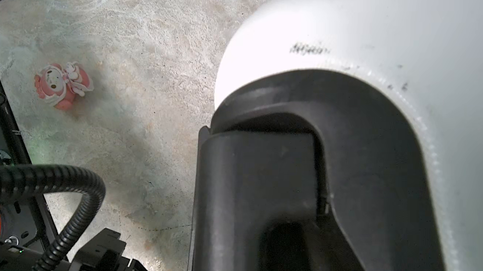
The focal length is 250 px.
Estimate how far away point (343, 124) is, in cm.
6.8
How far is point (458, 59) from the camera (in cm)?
6.1
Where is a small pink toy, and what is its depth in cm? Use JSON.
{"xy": [61, 84], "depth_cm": 30.6}
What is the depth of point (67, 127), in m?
0.324
